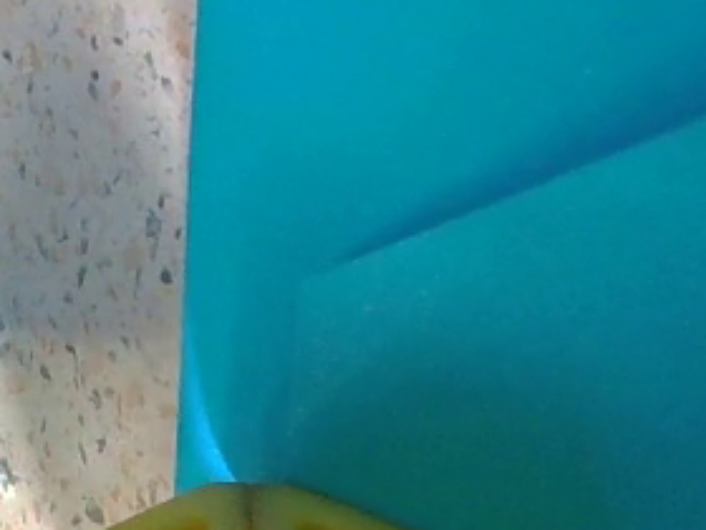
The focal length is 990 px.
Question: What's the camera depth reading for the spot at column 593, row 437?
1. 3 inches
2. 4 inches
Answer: 1

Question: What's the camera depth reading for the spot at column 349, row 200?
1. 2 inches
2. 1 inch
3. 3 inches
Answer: 3

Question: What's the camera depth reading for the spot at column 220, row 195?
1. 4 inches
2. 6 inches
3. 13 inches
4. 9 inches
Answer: 1

